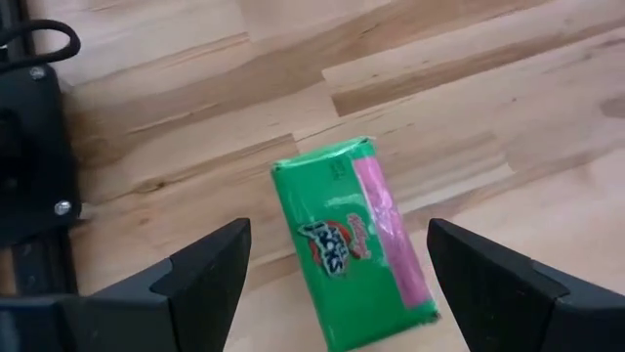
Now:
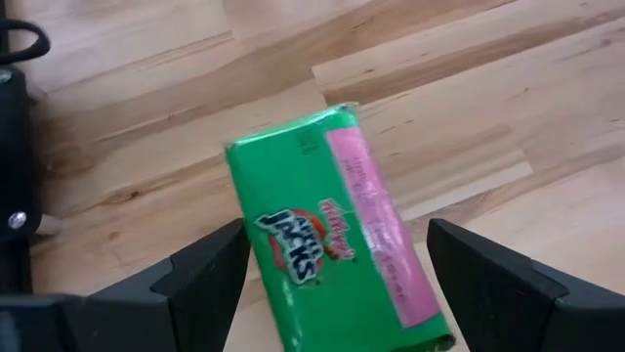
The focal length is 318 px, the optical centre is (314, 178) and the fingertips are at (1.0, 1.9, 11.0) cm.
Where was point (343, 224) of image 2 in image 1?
[364, 232]
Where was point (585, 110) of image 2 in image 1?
[562, 120]
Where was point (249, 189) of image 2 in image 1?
[293, 204]
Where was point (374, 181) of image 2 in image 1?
[387, 200]
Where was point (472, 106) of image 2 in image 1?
[465, 112]
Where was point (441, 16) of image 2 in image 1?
[442, 25]
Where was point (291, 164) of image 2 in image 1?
[325, 186]
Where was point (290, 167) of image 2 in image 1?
[324, 188]
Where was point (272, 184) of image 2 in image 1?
[311, 201]
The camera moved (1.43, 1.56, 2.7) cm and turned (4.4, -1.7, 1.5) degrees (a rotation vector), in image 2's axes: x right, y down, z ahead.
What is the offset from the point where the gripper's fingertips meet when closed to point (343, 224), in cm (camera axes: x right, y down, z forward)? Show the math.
Match in image 1: (364, 232)
Lens distortion: small
With the camera's turn undone = (364, 232) rotated by (-4.4, 1.7, -1.5) degrees = (376, 256)
Disparity in x = 376 - 343 = 33 px
Pixels from centre = 376 - 314 = 62 px
Depth = (focal length · move right - pixels from centre · move ahead) / disparity = (318 · 1.43 - 62 · 2.7) / 33 = (454.74 - 167.4) / 33 = 287.34 / 33 = 8.7 cm
Right of the camera = (x - centre x) · depth / focal length = (343 - 314) · 8.7 / 318 = 0.8 cm
Down from the camera = (y - centre y) · depth / focal length = (224 - 178) · 8.7 / 318 = 1.3 cm
From the fingertips = (right, down, depth) - fingertips = (0.8, 1.3, 8.7) - (1.0, 1.9, 11.0) = (-0.2, -0.6, -2.3) cm
Would the fingertips close on that exact spot? maybe
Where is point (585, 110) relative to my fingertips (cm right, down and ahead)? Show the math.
Match in image 1: (562, 120)
Lens distortion: small
With the camera's turn undone = (562, 120) rotated by (-4.4, 1.7, -1.5) degrees = (573, 137)
Disparity in y = 137 - 110 = 27 px
Pixels from centre = 137 - 178 = -41 px
Depth = (focal length · move down - pixels from centre · move ahead) / disparity = (318 · 1.56 - (-41) · 2.7) / 27 = (496.08 - (-110.7)) / 27 = 606.78 / 27 = 22.5 cm
Right of the camera ≈ 19.5 cm
Down from the camera ≈ -4.9 cm
From the fingertips = (right, down, depth) - fingertips = (19.5, -4.9, 22.5) - (1.0, 1.9, 11.0) = (18.5, -6.8, 11.5) cm
Would the fingertips close on that exact spot? no
